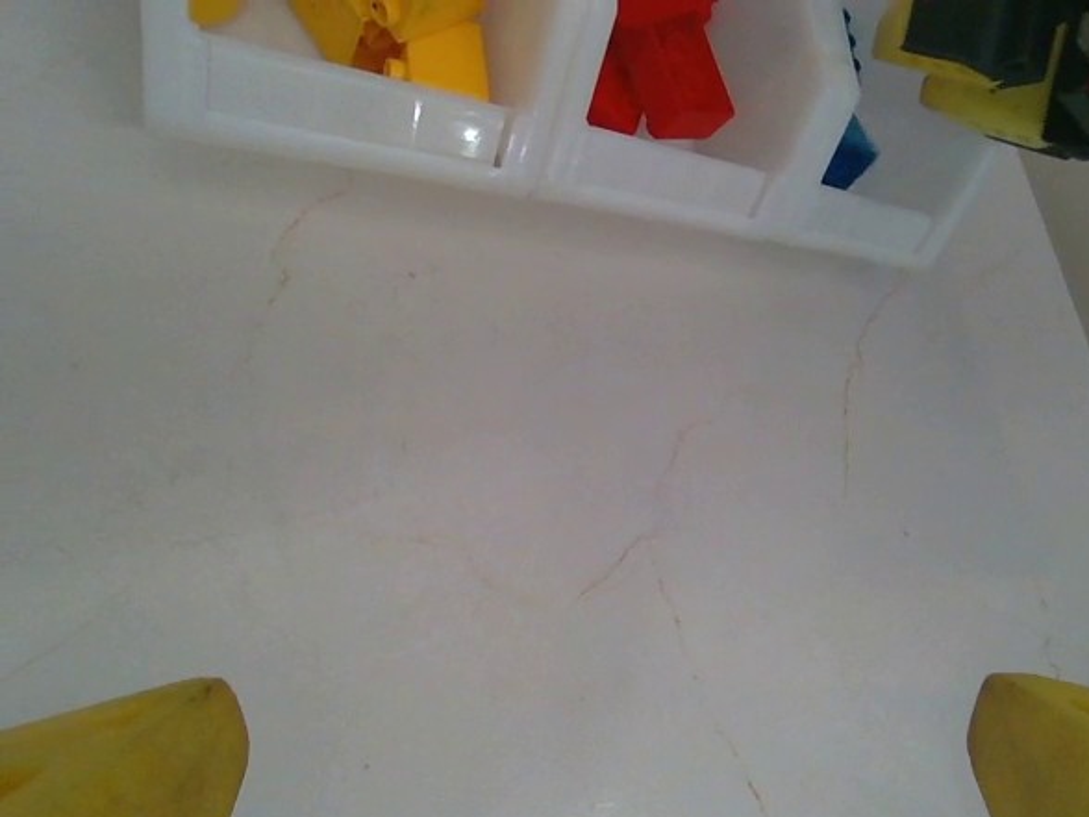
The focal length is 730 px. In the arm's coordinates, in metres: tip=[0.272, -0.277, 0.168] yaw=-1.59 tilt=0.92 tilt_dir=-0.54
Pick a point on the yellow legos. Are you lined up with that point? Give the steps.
Yellow legos: at (399, 37)
Where the gripper would land, going straight down: (327, 695)
Gap right in the picture ≈ -0.008 m (measured parallel to the ground, though from here the point appears right of the landing spot)
Gap up in the picture ≈ 0.205 m
Picture right, in the arm's axes = (cos(yaw), sin(yaw)) = (cos(-1.59), sin(-1.59)) = (-0.019, -1.000)
Picture up, in the arm's axes = (-sin(yaw), cos(yaw)) = (1.000, -0.019)
Move = gap right · picture right + gap up · picture up = -0.008 · (-0.019, -1.000) + 0.205 · (1.000, -0.019) = (0.205, 0.004) m
Goal = tip + move = (0.272, -0.277) + (0.205, 0.004) = (0.477, -0.273) m
Distance to move = √(0.205² + 0.004²) = 0.205 m
Lined up (within 0.02 m)? 0.205 ≥ 0.02, so no
